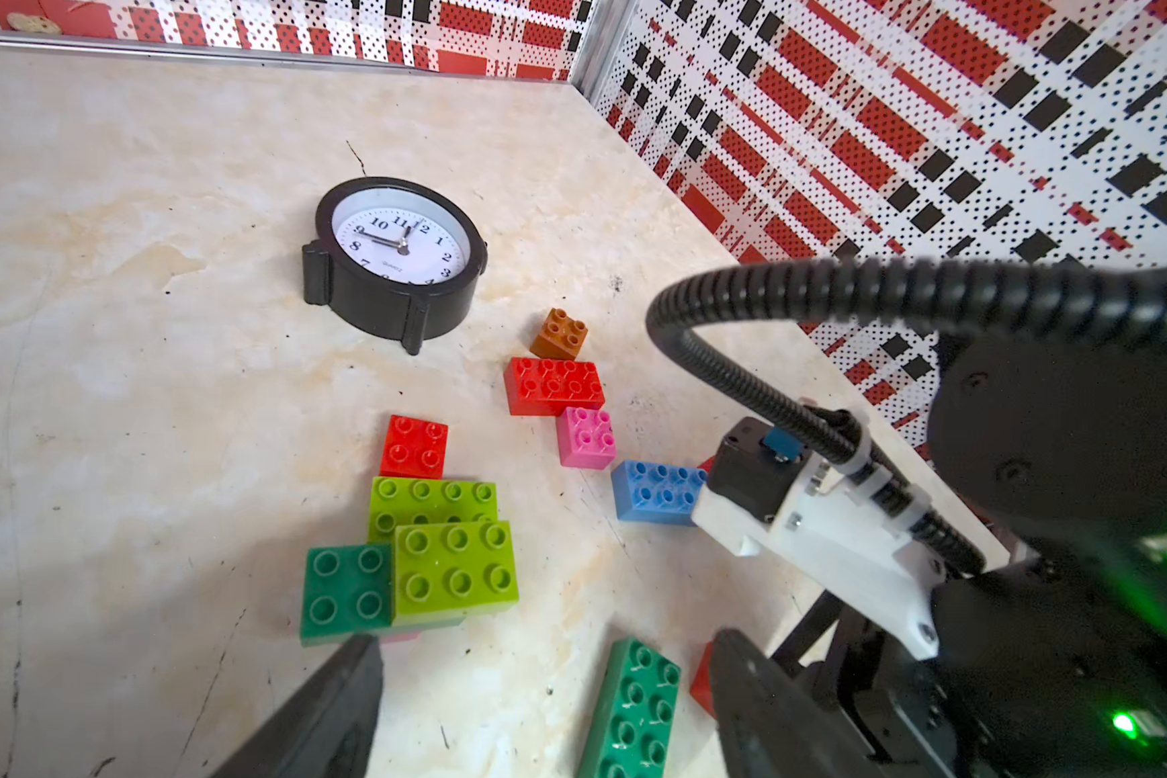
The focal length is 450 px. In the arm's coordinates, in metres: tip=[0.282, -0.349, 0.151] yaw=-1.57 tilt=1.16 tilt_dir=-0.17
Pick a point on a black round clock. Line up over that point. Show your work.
Black round clock: pixel (396, 258)
Going straight down, the gripper lands at: (428, 719)
Error right in the image ≈ -0.061 m
Error up in the image ≈ 0.232 m
Image right, in the arm's axes = (cos(yaw), sin(yaw)) = (cos(-1.57), sin(-1.57)) = (0.001, -1.000)
Image up, in the arm's axes = (-sin(yaw), cos(yaw)) = (1.000, 0.001)
Move = error right · image right + error up · image up = -0.061 · (0.001, -1.000) + 0.232 · (1.000, 0.001) = (0.232, 0.061) m
New position = tip + move = (0.282, -0.349) + (0.232, 0.061) = (0.514, -0.288) m
Length of the move = √(0.232² + 0.061²) = 0.240 m
Lined up already (within 0.02 m)? 0.240 ≥ 0.02, so no
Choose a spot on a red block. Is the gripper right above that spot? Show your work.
Red block: pixel (547, 384)
Going straight down, the gripper lands at: (428, 719)
Error right in the image ≈ 0.047 m
Error up in the image ≈ 0.168 m
Image right, in the arm's axes = (cos(yaw), sin(yaw)) = (cos(-1.57), sin(-1.57)) = (0.001, -1.000)
Image up, in the arm's axes = (-sin(yaw), cos(yaw)) = (1.000, 0.001)
Move = error right · image right + error up · image up = 0.047 · (0.001, -1.000) + 0.168 · (1.000, 0.001) = (0.168, -0.047) m
New position = tip + move = (0.282, -0.349) + (0.168, -0.047) = (0.450, -0.396) m
Length of the move = √(0.168² + (-0.047)²) = 0.174 m
Lined up (within 0.02 m)? 0.174 ≥ 0.02, so no
